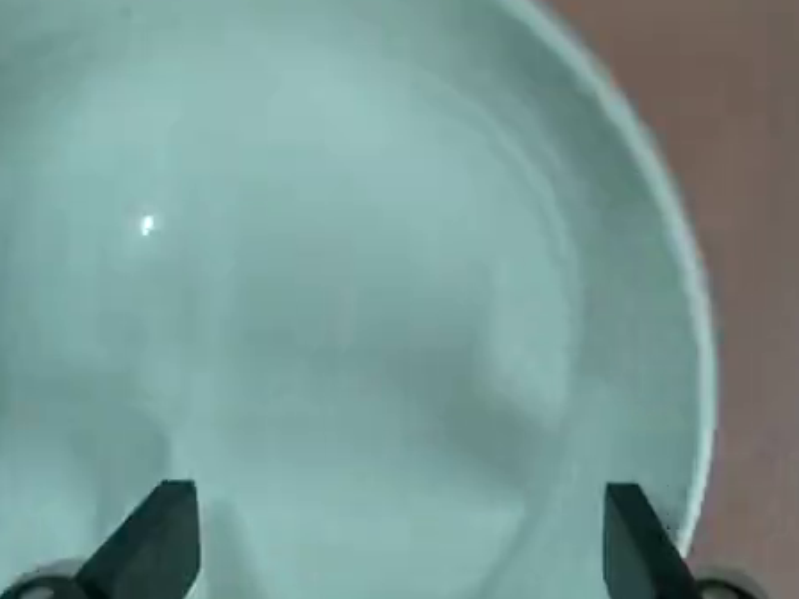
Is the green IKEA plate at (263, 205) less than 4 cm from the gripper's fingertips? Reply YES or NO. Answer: NO.
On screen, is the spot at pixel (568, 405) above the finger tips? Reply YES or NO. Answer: YES.
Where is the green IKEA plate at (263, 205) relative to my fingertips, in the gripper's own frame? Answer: 3.3 cm to the left, then 6.4 cm up, then 0.9 cm forward.
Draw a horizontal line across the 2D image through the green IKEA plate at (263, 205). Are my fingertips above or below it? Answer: Below.
